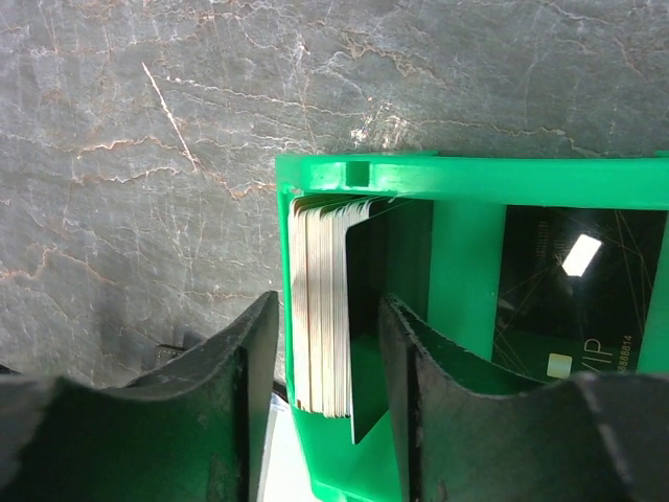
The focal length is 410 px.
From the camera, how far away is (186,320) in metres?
0.27

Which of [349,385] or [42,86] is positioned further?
[42,86]

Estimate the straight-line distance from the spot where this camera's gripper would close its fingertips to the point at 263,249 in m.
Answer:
0.09

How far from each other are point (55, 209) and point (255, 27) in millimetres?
210

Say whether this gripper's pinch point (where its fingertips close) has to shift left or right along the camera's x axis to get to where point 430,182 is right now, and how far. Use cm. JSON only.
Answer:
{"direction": "right", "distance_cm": 2.8}

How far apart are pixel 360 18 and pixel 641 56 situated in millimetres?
107

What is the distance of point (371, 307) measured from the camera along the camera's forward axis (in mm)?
137

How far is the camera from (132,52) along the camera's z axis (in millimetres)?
233

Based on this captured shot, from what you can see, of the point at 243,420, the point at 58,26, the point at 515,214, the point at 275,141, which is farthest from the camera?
the point at 58,26

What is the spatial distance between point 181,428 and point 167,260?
23.1 centimetres

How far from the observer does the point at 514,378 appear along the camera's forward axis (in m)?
0.07

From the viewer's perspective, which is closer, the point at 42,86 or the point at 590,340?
the point at 590,340

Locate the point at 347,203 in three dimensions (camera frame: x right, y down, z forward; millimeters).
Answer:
(5, -15, 129)

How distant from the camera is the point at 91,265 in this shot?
0.30 metres

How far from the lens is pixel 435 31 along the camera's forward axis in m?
0.17

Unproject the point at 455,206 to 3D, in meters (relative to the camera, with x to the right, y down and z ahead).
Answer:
(0.050, -0.019, 0.168)

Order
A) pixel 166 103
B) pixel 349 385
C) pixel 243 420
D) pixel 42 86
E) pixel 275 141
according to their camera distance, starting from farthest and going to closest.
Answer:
1. pixel 42 86
2. pixel 166 103
3. pixel 275 141
4. pixel 349 385
5. pixel 243 420

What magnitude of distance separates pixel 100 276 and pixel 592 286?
0.30 meters

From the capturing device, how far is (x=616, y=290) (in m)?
0.15

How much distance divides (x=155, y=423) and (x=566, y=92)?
170mm

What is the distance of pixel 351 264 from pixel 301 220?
0.075 feet

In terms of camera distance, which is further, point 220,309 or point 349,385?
point 220,309

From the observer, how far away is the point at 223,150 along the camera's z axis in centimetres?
22.3

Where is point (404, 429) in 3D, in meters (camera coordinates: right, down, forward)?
(0.016, 0.040, 0.092)

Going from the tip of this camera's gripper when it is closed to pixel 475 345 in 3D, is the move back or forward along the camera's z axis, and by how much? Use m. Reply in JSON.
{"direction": "forward", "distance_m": 0.030}

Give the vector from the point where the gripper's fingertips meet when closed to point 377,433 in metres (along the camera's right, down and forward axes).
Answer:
(0.019, 0.049, 0.001)

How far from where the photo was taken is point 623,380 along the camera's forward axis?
3.4cm
